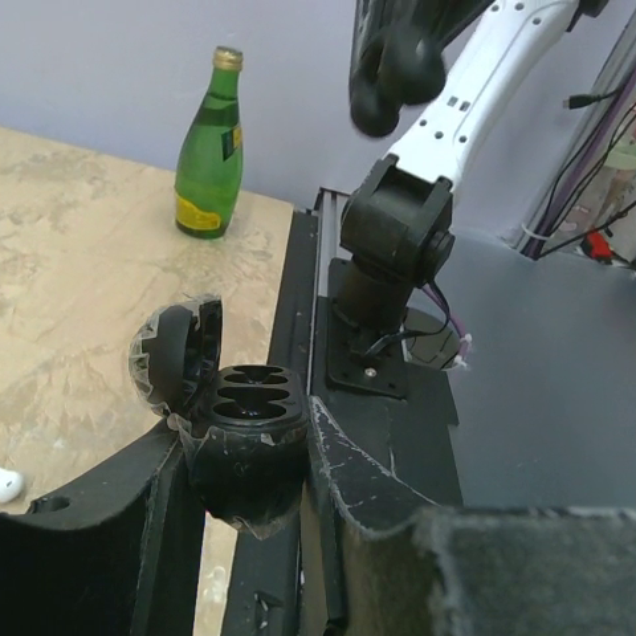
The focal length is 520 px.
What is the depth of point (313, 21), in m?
0.598
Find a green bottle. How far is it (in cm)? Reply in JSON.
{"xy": [208, 182], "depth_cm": 52.1}
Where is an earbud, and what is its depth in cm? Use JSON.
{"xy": [7, 484], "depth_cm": 28.7}
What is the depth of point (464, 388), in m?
0.458
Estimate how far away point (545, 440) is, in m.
0.430
